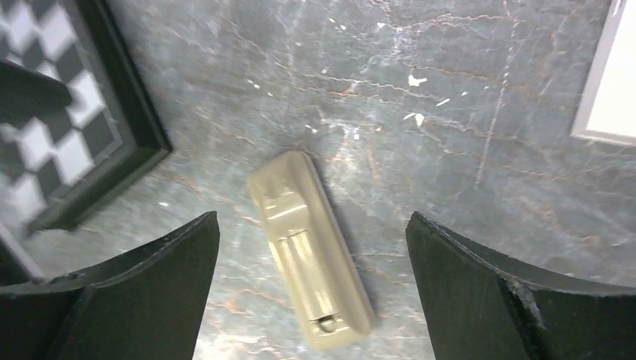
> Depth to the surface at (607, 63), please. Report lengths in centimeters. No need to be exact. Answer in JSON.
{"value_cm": 16}
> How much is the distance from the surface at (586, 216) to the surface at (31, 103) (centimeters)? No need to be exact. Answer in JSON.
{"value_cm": 31}
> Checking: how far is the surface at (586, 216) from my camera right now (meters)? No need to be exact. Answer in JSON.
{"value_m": 0.18}
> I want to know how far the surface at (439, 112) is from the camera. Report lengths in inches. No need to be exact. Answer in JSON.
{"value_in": 8}
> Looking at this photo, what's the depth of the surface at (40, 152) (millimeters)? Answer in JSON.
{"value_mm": 286}
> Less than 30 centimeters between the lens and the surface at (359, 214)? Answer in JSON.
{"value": true}
